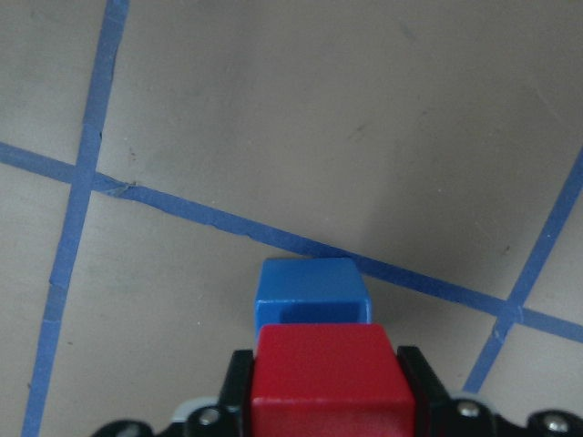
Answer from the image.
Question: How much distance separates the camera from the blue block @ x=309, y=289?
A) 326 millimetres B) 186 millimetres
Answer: B

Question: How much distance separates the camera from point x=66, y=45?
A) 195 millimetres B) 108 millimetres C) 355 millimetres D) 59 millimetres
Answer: A

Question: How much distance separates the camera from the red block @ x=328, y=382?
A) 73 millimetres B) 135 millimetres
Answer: B

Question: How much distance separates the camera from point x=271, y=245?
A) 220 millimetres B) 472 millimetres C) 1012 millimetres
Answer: A

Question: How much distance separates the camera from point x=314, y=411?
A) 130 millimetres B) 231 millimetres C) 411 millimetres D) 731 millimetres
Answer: A

